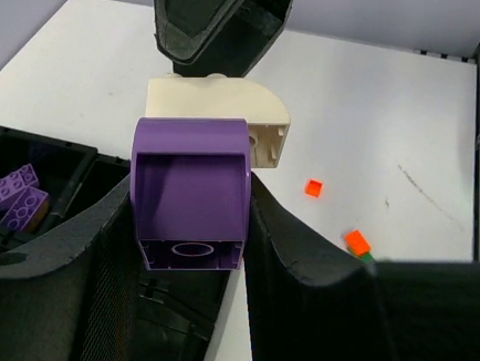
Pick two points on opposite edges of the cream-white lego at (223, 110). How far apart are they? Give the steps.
Real size ~ 4.9 cm
Endpoints: (154, 78), (285, 139)
Size in pixels = sqrt((285 - 154)**2 + (139 - 78)**2) = 145 px
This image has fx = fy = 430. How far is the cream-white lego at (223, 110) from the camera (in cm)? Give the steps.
Depth = focal length * real size / size in pixels = 430 * 4.9 / 145 = 14.5 cm
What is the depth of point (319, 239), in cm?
9.0
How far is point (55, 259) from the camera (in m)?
0.076
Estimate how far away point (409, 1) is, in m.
0.640
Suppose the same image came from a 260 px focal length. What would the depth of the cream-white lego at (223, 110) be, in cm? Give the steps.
Depth = focal length * real size / size in pixels = 260 * 4.9 / 145 = 8.8 cm
